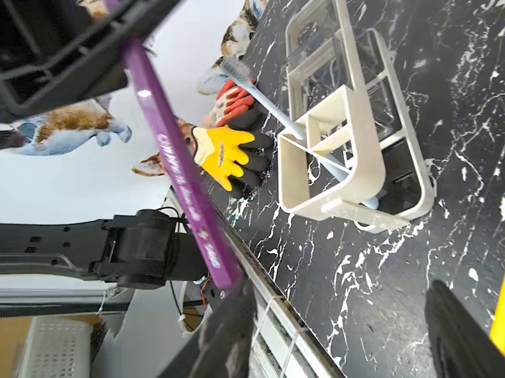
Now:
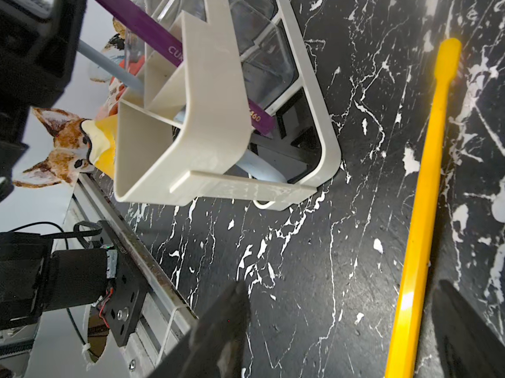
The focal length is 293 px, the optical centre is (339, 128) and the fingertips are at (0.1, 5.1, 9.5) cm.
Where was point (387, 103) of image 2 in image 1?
[486, 157]
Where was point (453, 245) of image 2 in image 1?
out of view
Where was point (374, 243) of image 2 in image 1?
[470, 271]
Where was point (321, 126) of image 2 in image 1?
[425, 169]
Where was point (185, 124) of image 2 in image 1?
[353, 170]
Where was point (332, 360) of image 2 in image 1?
[425, 362]
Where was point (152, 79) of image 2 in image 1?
[311, 127]
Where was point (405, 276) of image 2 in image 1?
[502, 304]
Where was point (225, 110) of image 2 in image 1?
[372, 160]
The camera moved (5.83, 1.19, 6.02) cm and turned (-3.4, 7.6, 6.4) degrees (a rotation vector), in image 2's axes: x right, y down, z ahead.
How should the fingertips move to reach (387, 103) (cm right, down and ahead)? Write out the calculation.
Match in image 1: (486, 157)
Lens distortion: small
With the camera's turn undone = (486, 157) rotated by (3.4, -7.6, -6.4) degrees = (441, 125)
Disparity in x = 441 - 387 = 54 px
Pixels from centre = 441 - 339 = 102 px
Depth = (focal length × move right - pixels from centre × move ahead) / disparity = (293 × 5.83 - 102 × 6.02) / 54 = (1708.19 - 614.04) / 54 = 1094.15 / 54 = 20.3 cm
Right of the camera = (x - centre x) × depth / focal length = (387 - 339) × 20.3 / 293 = 3.3 cm
Down from the camera = (y - centre y) × depth / focal length = (103 - 128) × 20.3 / 293 = -1.7 cm
Offset = (right, down, depth) - fingertips = (3.3, -1.7, 20.3) - (0.1, 5.1, 9.5) = (3.2, -6.8, 10.8) cm
Is that point where the fingertips would close? no
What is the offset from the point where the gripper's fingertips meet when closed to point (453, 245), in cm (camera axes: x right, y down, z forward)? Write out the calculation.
Match in image 1: out of view, so can't triangulate
Depth by eye ≈ 15.7 cm
Right of the camera ≈ 6.1 cm
Down from the camera ≈ 5.9 cm
Offset = (right, down, depth) - fingertips = (6.1, 5.9, 15.7) - (0.1, 5.1, 9.5) = (6.0, 0.8, 6.2) cm
Is that point where the fingertips would close? no
